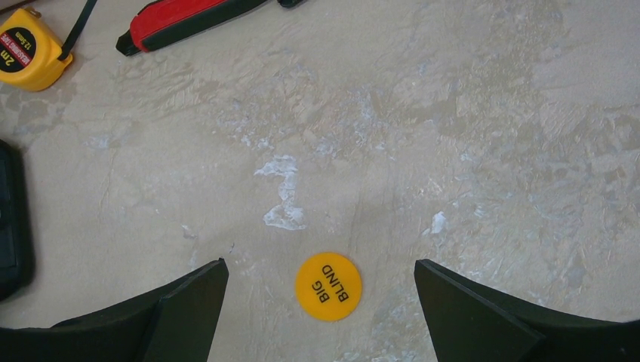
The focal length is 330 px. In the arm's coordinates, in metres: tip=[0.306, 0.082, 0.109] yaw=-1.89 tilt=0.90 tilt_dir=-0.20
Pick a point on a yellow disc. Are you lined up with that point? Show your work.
Yellow disc: at (327, 279)
Going straight down, the gripper lands at: (340, 254)
Offset right in the image: about -0.010 m
Offset up in the image: about -0.018 m
Image right, in the arm's axes = (cos(yaw), sin(yaw)) = (cos(-1.89), sin(-1.89)) = (-0.314, -0.949)
Image up, in the arm's axes = (-sin(yaw), cos(yaw)) = (0.949, -0.314)
Move = offset right * image right + offset up * image up = -0.010 * (-0.314, -0.949) + (-0.018) * (0.949, -0.314) = (-0.014, 0.015) m
New position = tip + move = (0.306, 0.082) + (-0.014, 0.015) = (0.292, 0.097) m
Length of the move = sqrt((-0.014)^2 + 0.015^2) = 0.021 m
Lined up (within 0.02 m)? 0.021 >= 0.02, so no
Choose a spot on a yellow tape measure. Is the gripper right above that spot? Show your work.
Yellow tape measure: at (36, 56)
Going straight down, the gripper lands at: (340, 254)
Offset right in the image: about -0.244 m
Offset up in the image: about 0.159 m
Image right, in the arm's axes = (cos(yaw), sin(yaw)) = (cos(-1.89), sin(-1.89)) = (-0.314, -0.949)
Image up, in the arm's axes = (-sin(yaw), cos(yaw)) = (0.949, -0.314)
Move = offset right * image right + offset up * image up = -0.244 * (-0.314, -0.949) + 0.159 * (0.949, -0.314) = (0.228, 0.182) m
New position = tip + move = (0.306, 0.082) + (0.228, 0.182) = (0.534, 0.264) m
Length of the move = sqrt(0.228^2 + 0.182^2) = 0.292 m
Lined up (within 0.02 m)? 0.292 >= 0.02, so no
